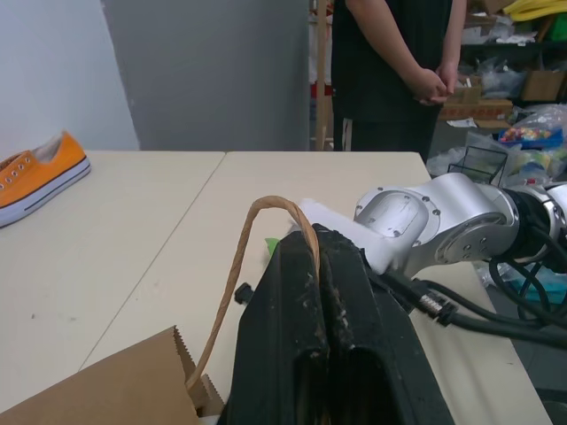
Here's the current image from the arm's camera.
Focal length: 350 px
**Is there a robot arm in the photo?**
Yes, there is a robot arm in the photo.

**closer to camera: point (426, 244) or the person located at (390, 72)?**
point (426, 244)

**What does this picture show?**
A dark gripper holds the rope-like handle of a brown paper or cardboard item over a pale table, with a shoe, a robot arm and a standing person also in view.

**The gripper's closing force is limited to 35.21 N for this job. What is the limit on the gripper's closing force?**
The closing force is limited to 35.21 N.

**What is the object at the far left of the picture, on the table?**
It is an orange shoe.

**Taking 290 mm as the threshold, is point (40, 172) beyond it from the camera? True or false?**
true

